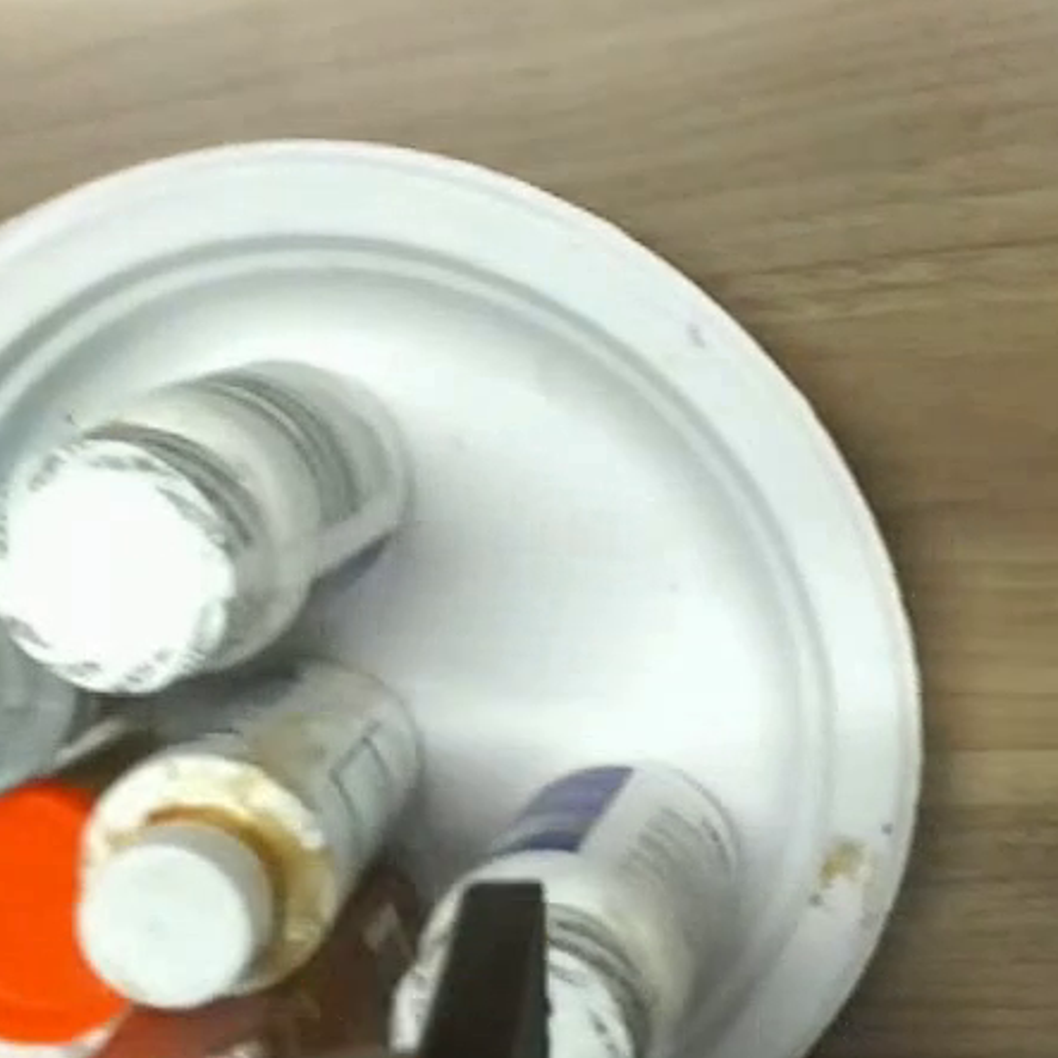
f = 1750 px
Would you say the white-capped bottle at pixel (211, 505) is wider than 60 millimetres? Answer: nope
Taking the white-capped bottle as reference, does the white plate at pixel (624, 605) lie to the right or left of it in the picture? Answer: right
